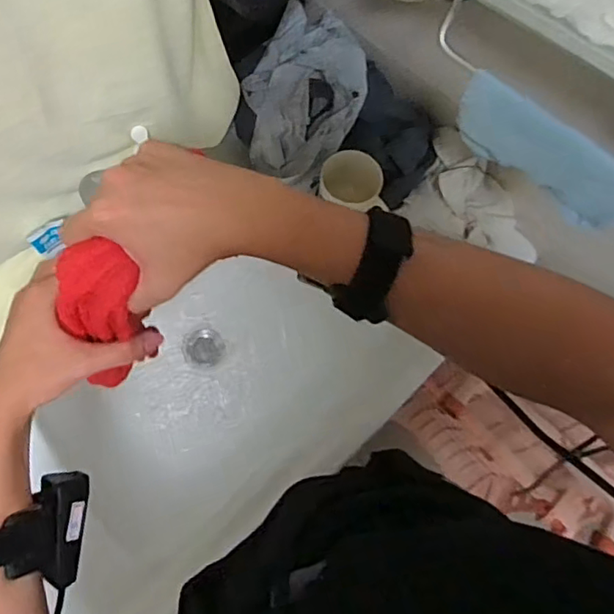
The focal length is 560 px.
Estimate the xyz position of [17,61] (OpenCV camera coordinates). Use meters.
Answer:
(-0.238, -0.201, 0.400)

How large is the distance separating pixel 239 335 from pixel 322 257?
578mm

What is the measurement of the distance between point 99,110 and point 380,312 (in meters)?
0.362

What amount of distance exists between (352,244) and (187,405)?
591 mm

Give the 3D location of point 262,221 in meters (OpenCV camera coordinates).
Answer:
(-0.028, -0.053, 0.327)

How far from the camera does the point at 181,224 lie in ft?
1.049

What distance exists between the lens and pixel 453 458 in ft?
4.811

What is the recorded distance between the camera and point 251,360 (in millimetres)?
874

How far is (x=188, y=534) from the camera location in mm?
720

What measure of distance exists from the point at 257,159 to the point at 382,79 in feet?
0.657

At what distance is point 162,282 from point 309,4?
541 mm

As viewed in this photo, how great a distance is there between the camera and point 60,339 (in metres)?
0.387

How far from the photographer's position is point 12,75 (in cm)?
40.6

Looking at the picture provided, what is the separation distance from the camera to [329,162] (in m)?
0.730

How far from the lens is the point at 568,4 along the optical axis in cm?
41.8

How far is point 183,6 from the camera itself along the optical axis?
472 mm

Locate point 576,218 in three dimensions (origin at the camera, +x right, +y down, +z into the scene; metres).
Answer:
(0.232, -0.085, 0.530)

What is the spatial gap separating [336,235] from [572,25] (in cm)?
26.7
